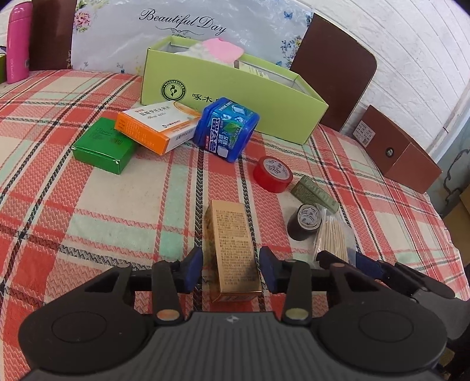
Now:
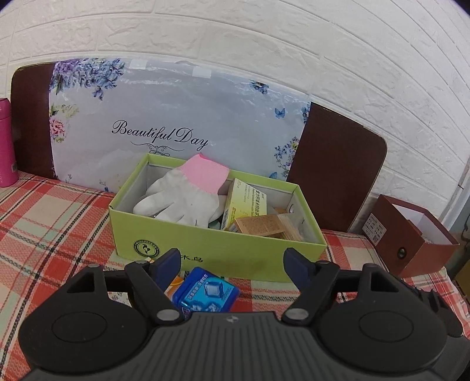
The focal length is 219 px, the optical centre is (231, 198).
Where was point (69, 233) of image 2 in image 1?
[91, 93]
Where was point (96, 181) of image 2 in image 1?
[113, 65]
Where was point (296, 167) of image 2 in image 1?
[298, 60]
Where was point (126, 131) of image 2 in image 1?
[153, 17]
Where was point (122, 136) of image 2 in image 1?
[148, 22]
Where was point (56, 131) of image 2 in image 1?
[80, 22]
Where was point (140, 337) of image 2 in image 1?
on the gripper
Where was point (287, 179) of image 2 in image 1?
[290, 69]
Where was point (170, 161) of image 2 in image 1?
[190, 42]
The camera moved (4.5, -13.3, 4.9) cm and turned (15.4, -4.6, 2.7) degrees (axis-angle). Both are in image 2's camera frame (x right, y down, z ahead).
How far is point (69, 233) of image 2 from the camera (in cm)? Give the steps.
Same point in image 1: (91, 93)
Lens distortion: too large to triangulate
Estimated depth ≈ 26.7 cm
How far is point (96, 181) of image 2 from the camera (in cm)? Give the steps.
Same point in image 1: (113, 65)
Lens distortion: too large to triangulate
Estimated depth ≈ 38.2 cm
